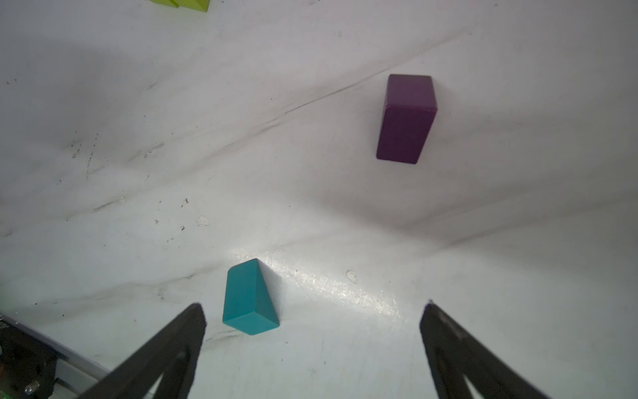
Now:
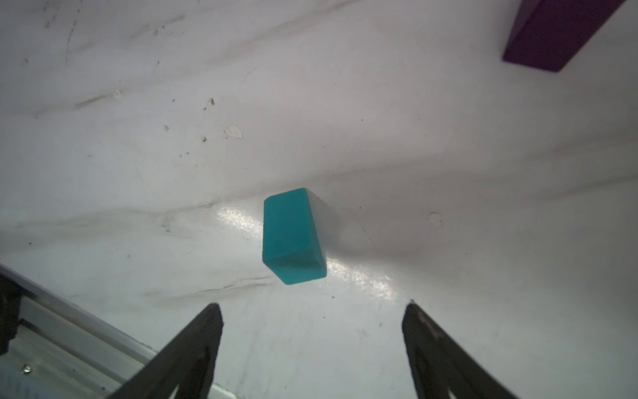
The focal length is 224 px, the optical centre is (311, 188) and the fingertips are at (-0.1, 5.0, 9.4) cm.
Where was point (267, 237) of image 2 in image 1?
[231, 298]
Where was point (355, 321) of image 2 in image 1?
[305, 361]
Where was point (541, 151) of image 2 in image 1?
[415, 220]
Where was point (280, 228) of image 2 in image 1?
[240, 290]
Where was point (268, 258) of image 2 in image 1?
[234, 315]
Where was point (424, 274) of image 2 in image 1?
[351, 319]
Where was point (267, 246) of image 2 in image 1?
[232, 305]
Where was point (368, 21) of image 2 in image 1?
[284, 138]
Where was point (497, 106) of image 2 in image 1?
[379, 190]
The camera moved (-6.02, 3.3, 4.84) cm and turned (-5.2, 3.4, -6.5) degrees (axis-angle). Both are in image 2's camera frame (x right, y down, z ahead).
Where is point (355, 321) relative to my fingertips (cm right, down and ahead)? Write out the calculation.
Match in image 1: (305, 361)
Lens distortion: small
Corrected for the turn = (305, 361) rotated by (5.2, -3.4, 6.5) degrees = (275, 329)
Parallax in x = 275 - 355 = -80 px
Pixels from centre = 275 - 311 = -36 px
Depth = (focal length · move right - pixels from centre · move ahead) / parallax = (224 · (-6.02) - (-36) · 4.84) / (-80) = (-1348.48 - (-174.24)) / (-80) = -1174.24 / (-80) = 14.7 cm
Right of the camera ≈ 2.9 cm
Down from the camera ≈ 8.1 cm
From the fingertips = (right, down, depth) - fingertips = (2.9, 8.1, 14.7) - (-0.1, 5.0, 9.4) = (3.0, 3.1, 5.3) cm
If I closed now, would that point be between the fingertips? no
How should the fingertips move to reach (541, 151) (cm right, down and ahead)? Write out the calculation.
Match in image 1: (415, 220)
Lens distortion: small
Corrected for the turn = (415, 220) rotated by (5.2, -3.4, 6.5) degrees = (395, 209)
Parallax in x = 395 - 541 = -146 px
Pixels from centre = 395 - 311 = 84 px
Depth = (focal length · move right - pixels from centre · move ahead) / parallax = (224 · (-6.02) - 84 · 4.84) / (-146) = (-1348.48 - 406.56) / (-146) = -1755.04 / (-146) = 12.0 cm
Right of the camera = (x - centre x) · depth / focal length = (541 - 311) · 12.0 / 224 = 12.3 cm
Down from the camera = (y - centre y) · depth / focal length = (151 - 188) · 12.0 / 224 = -2.0 cm
From the fingertips = (right, down, depth) - fingertips = (12.3, -2.0, 12.0) - (-0.1, 5.0, 9.4) = (12.4, -7.0, 2.6) cm
If I closed now, would that point be between the fingertips? no
